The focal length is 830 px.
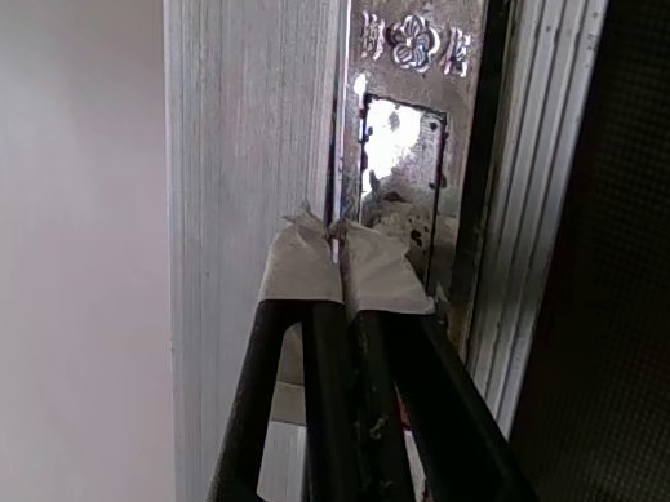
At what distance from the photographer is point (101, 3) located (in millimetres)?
452

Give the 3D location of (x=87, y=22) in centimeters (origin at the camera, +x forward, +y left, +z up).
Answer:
(46.5, 14.0, 12.9)

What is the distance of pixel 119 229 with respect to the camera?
1.713 ft

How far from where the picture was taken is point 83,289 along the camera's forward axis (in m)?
0.58

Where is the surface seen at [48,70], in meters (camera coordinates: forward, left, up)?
(0.505, 0.177, 0.111)

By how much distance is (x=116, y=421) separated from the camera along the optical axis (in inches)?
24.45

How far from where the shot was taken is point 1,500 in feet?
2.80

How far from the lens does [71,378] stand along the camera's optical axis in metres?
0.64

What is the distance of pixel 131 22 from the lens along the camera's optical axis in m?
0.44

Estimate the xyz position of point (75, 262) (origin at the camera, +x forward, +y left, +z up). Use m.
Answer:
(0.572, 0.182, -0.008)

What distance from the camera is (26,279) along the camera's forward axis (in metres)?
0.62

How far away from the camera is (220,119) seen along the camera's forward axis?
0.17 meters
